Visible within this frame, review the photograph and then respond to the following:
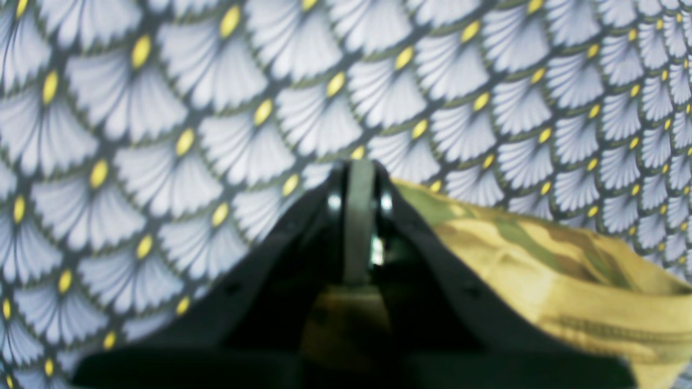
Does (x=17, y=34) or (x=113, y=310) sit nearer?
(x=17, y=34)

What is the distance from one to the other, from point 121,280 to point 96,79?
0.231 feet

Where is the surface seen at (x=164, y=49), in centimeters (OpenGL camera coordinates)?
(-6.1, 4.8, -9.5)

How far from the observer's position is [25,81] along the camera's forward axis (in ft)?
0.29

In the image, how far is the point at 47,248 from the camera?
10.0 cm

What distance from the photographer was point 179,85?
0.10 m

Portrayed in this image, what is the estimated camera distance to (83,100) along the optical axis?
92 millimetres

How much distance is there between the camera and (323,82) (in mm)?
108

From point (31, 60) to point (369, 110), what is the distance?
108 mm

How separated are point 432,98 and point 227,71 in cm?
7.8

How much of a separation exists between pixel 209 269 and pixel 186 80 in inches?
2.69

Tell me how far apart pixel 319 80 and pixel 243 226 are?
6.2 cm

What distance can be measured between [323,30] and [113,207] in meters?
0.10

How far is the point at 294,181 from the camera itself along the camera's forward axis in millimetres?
114

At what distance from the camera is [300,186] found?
0.12 metres

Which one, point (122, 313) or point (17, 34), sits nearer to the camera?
point (17, 34)

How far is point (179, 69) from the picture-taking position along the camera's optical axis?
0.10m

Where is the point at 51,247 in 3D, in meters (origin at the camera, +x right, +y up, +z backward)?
(-0.104, -0.017, -0.100)

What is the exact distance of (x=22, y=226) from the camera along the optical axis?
9.7cm

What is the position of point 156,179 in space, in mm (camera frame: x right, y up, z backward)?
(-69, 6, -103)
